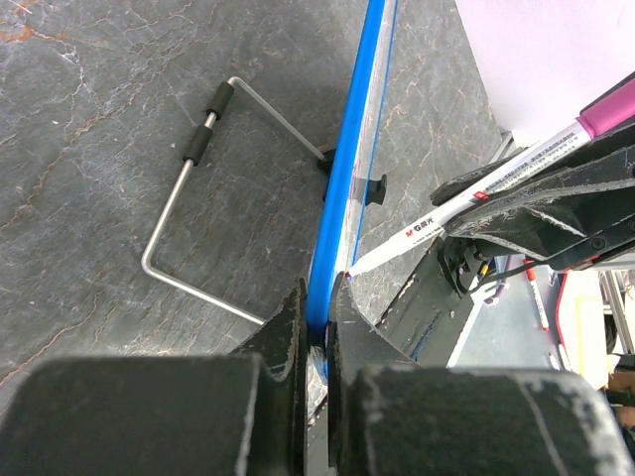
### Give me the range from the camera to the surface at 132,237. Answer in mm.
220 mm

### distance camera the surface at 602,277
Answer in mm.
1080 mm

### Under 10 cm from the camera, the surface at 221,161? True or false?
false

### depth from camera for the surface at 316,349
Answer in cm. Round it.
10 cm

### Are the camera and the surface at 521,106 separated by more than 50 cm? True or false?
true

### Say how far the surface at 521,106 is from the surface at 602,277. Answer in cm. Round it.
68 cm

